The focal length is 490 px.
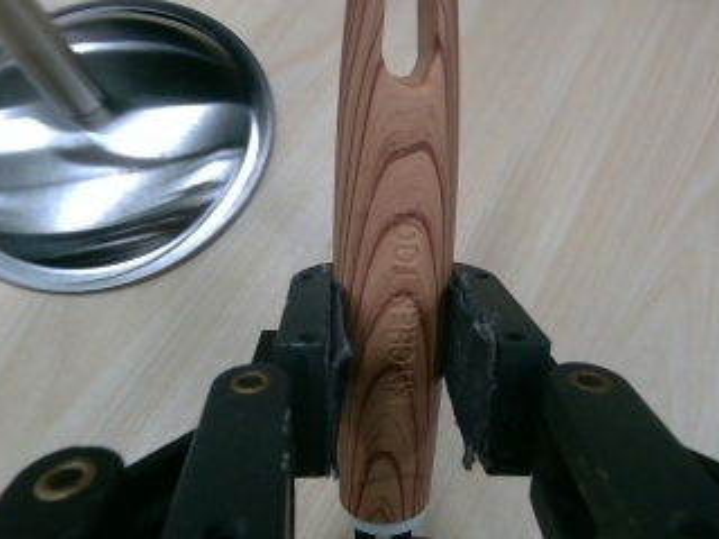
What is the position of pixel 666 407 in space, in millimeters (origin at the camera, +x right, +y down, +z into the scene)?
(111, 50, 178)

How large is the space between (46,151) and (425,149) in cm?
18.3

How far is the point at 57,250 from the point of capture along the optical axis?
187 mm

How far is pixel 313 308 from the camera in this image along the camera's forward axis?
0.089 meters

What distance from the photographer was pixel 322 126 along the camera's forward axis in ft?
0.696

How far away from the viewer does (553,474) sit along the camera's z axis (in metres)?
0.069

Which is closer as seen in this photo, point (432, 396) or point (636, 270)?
point (432, 396)

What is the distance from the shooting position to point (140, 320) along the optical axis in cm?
18.3

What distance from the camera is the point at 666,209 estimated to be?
0.203 meters

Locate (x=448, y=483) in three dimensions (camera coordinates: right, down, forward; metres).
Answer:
(0.031, 0.074, 0.169)

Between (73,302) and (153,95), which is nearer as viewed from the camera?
(73,302)

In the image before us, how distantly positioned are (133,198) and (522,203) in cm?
15.9

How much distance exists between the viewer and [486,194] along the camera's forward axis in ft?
0.669

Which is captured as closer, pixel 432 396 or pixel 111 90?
pixel 432 396

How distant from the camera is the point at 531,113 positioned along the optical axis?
0.711 ft

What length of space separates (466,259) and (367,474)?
0.109m

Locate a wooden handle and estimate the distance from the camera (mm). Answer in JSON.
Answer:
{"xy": [396, 203], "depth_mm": 89}

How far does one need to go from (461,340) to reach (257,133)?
151 mm
